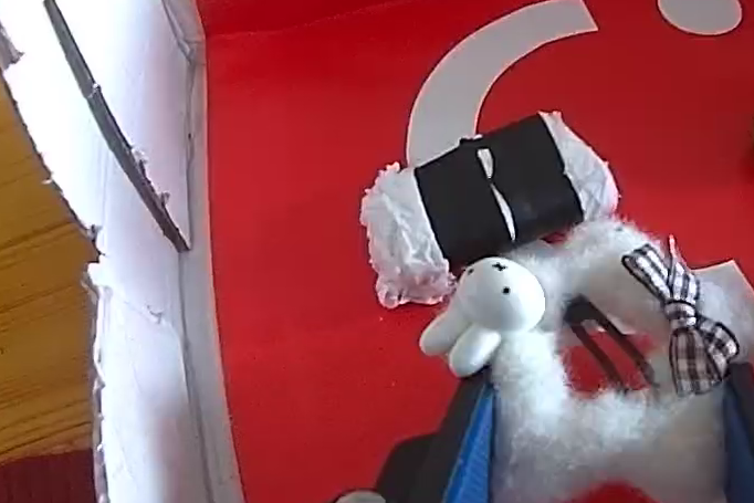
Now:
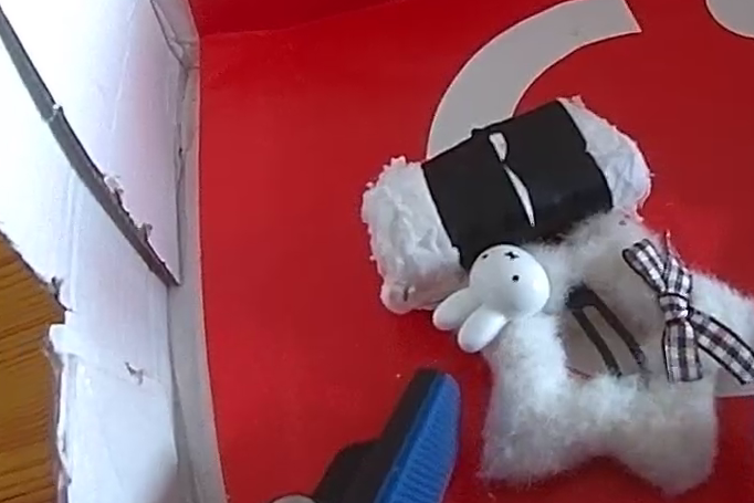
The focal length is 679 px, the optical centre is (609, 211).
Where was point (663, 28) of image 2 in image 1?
[618, 26]
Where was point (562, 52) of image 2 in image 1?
[526, 49]
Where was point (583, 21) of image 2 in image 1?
[546, 22]
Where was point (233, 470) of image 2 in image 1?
[237, 401]
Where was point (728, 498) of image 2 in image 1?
hidden
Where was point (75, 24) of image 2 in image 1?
[107, 19]
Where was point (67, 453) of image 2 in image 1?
[102, 365]
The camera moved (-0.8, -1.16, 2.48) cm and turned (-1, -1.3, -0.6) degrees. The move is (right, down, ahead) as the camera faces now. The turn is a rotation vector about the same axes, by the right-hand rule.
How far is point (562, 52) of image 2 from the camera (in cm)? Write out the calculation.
In image 1: (526, 49)
Lens distortion: small
Corrected for the turn = (526, 49) rotated by (1, 1.3, 0.6) degrees = (543, 36)
Parallax in x = 543 − 562 = -19 px
Pixels from centre = 543 − 609 = -66 px
Depth = (focal length × move right − pixels from centre × move ahead) ÷ parallax = (679 × (-0.8) − (-66) × 2.48) ÷ (-19) = (-543.2 − (-163.68)) ÷ (-19) = -379.52 ÷ (-19) = 20.0 cm
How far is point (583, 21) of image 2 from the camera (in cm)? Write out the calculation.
In image 1: (546, 22)
Lens distortion: small
Corrected for the turn = (546, 22) rotated by (1, 1.3, 0.6) degrees = (563, 9)
Parallax in x = 563 − 583 = -20 px
Pixels from centre = 563 − 609 = -46 px
Depth = (focal length × move right − pixels from centre × move ahead) ÷ parallax = (679 × (-0.8) − (-46) × 2.48) ÷ (-20) = (-543.2 − (-114.08)) ÷ (-20) = -429.12 ÷ (-20) = 21.5 cm
